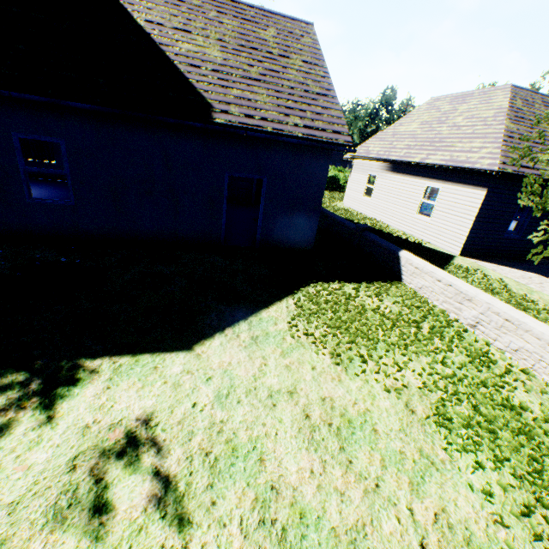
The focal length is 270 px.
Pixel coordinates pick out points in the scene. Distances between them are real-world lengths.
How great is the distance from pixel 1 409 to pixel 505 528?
536cm

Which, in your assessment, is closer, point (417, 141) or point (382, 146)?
point (417, 141)

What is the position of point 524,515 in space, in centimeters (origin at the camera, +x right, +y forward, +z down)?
(252, 277, 244)

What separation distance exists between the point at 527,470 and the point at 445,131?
16.1 meters

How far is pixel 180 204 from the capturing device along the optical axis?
7961mm

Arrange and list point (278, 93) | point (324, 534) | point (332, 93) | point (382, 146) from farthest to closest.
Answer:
1. point (382, 146)
2. point (332, 93)
3. point (278, 93)
4. point (324, 534)

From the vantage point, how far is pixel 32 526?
2213mm

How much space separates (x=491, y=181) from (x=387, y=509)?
1217 cm

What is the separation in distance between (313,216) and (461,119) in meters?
11.8

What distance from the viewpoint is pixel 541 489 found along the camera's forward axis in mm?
3055

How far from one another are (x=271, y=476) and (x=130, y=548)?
1275 millimetres

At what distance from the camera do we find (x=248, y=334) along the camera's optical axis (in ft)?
16.0

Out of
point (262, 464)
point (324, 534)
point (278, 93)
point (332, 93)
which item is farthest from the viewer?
point (332, 93)

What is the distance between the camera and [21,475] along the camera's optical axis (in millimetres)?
2512

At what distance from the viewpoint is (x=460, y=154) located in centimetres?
1206

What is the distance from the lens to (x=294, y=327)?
5258mm

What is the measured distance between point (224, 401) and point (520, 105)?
19.0m

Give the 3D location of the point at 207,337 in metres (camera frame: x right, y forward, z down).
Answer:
(-1.14, 4.63, 1.06)

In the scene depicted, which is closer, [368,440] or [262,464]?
[262,464]

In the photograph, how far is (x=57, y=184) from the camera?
13.8 m

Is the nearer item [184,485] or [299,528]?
[299,528]

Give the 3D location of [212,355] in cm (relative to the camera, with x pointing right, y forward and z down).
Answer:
(-96, 426, 126)

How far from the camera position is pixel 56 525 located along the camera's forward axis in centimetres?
224
